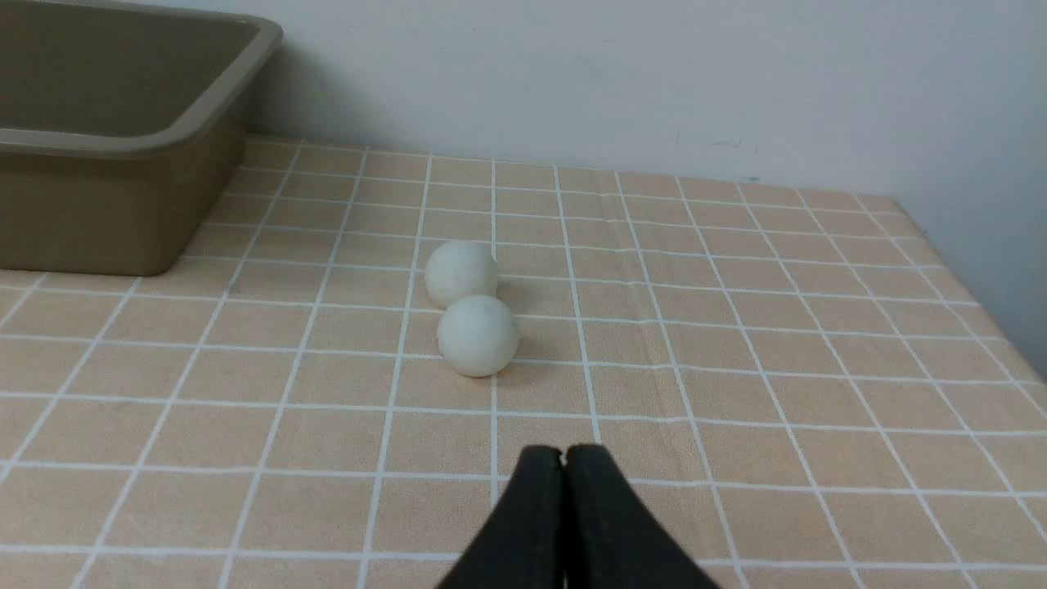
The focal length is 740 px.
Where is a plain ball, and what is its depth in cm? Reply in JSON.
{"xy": [478, 334], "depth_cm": 34.7}
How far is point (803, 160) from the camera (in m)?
0.586
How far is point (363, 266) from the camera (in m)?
0.438
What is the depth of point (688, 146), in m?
0.579
